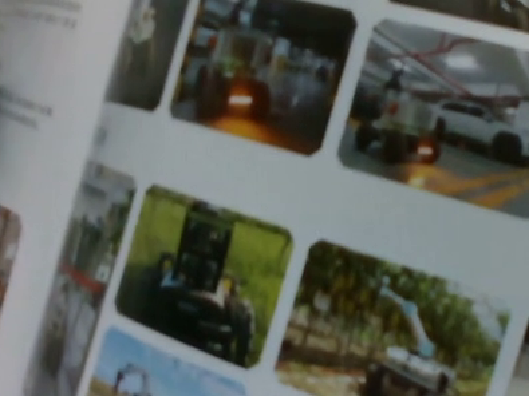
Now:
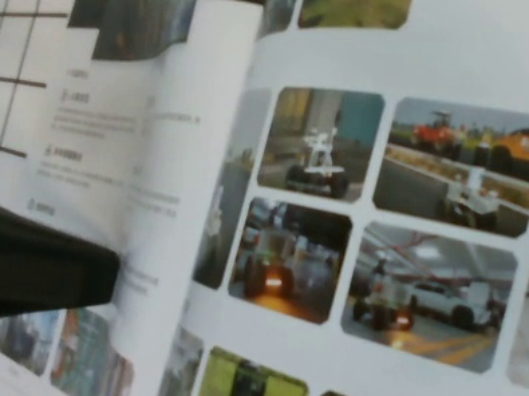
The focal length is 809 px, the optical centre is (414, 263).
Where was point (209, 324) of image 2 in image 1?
[144, 156]
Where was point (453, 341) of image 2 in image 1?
[493, 178]
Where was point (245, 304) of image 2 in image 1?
[198, 129]
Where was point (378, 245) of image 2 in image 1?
[392, 51]
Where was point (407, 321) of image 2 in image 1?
[431, 152]
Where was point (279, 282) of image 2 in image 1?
[249, 100]
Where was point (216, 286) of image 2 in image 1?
[151, 107]
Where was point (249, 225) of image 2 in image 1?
[201, 24]
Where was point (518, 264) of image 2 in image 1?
out of view
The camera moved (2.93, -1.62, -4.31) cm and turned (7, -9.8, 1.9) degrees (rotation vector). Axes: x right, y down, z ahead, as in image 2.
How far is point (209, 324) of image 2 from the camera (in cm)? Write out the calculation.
Same point in image 1: (144, 156)
Lens distortion: small
Without the rotation = (144, 156) rotated by (-7, 9.8, -1.9) degrees = (291, 264)
Disparity in x = 291 - 209 = 82 px
Pixels from centre = 291 - 414 = -123 px
Depth = (focal length × move right - pixels from centre × move ahead) / disparity = (809 × 2.93 - (-123) × (-4.31)) / 82 = (2370.37 - 530.13) / 82 = 1840.24 / 82 = 22.4 cm
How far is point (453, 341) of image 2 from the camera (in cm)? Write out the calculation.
Same point in image 1: (493, 178)
Lens distortion: small
Without the rotation = (493, 178) rotated by (-7, 9.8, -1.9) degrees = (634, 271)
Disparity in x = 634 - 453 = 181 px
Pixels from centre = 634 - 414 = 220 px
Depth = (focal length × move right - pixels from centre × move ahead) / disparity = (809 × 2.93 - 220 × (-4.31)) / 181 = (2370.37 - (-948.2)) / 181 = 3318.57 / 181 = 18.3 cm
